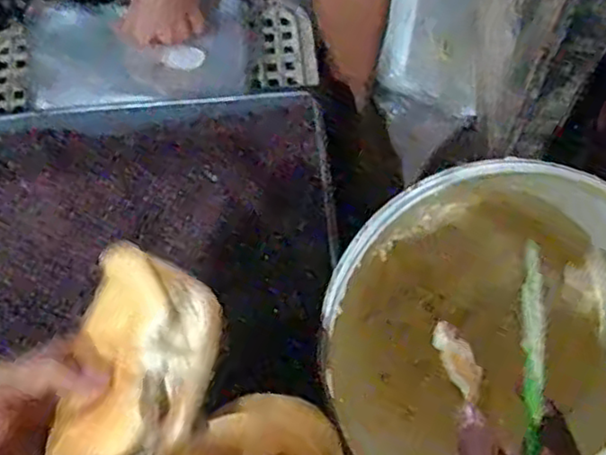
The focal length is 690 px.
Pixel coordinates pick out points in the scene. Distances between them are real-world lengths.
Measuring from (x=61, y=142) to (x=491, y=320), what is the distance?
1.810 feet

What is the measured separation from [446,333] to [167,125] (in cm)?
41.9

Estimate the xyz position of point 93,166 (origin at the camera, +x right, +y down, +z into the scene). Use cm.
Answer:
(-22.5, -6.5, 76.8)

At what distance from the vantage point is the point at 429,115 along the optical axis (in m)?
1.014

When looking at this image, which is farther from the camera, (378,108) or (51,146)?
(378,108)

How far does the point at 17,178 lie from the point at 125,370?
0.431 metres

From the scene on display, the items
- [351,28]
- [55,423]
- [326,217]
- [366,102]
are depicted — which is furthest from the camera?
[366,102]

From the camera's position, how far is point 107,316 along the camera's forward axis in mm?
415

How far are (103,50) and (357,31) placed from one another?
1.011 ft

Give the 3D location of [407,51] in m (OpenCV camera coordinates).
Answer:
(0.152, -0.253, 1.008)

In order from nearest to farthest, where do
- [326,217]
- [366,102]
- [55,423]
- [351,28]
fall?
[55,423]
[326,217]
[351,28]
[366,102]

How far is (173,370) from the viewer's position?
0.395m

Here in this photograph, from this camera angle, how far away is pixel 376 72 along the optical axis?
1.004 metres

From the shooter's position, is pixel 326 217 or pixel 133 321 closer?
pixel 133 321

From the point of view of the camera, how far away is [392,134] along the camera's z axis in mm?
1022

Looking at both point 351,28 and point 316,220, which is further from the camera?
point 351,28

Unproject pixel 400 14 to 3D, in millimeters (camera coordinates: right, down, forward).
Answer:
(142, -307, 1014)

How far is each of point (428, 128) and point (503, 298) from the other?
29.2cm

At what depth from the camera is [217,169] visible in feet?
2.502

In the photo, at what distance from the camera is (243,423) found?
0.524 metres

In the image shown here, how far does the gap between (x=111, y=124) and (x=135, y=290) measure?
414mm

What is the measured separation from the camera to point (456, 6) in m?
1.020

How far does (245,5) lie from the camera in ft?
2.801
